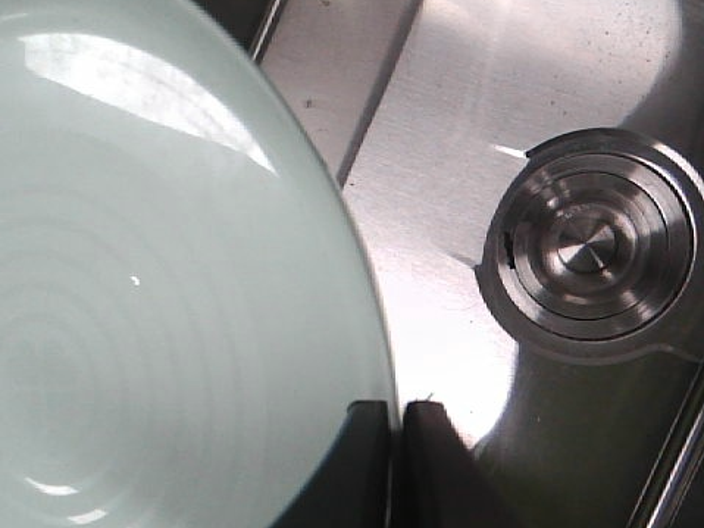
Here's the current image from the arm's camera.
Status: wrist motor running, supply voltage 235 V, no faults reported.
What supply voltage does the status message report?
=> The status message reports a supply voltage of 235 V.
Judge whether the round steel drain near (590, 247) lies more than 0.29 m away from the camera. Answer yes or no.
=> yes
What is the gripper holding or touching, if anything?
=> The rim of a pale green dish
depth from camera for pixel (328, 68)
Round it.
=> Pixel (328, 68) sits about 0.51 m away.
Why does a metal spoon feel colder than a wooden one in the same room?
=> Metal conducts heat away from your hand faster than wood does.
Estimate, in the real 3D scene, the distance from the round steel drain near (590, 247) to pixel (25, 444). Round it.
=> About 0.33 m, straight-line.
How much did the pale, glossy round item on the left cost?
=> Can't tell from the photo
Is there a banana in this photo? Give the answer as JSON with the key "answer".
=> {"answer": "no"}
